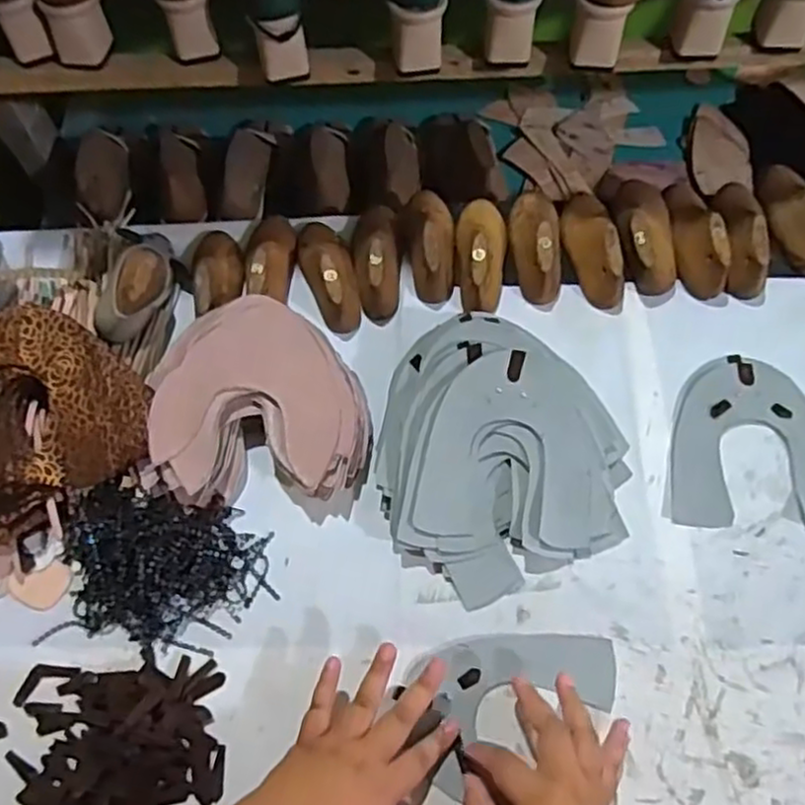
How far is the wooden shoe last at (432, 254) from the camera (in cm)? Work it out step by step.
Endpoints: (429, 190), (429, 305)
Physical size ≈ 11.8 cm
Size in pixels = 305 − 190 = 115 px
Focal length ≈ 720 px
Distance from the camera = focal length × physical size ÷ size in pixels = 720 × 11.8 ÷ 115 = 73.9 cm
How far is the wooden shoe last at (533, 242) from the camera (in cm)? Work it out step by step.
Endpoints: (531, 190), (539, 306)
Physical size ≈ 12.0 cm
Size in pixels = √((539 − 531)² + (306 − 190)²) = 116 px
Distance from the camera = focal length × physical size ÷ size in pixels = 720 × 12.0 ÷ 116 = 74.5 cm
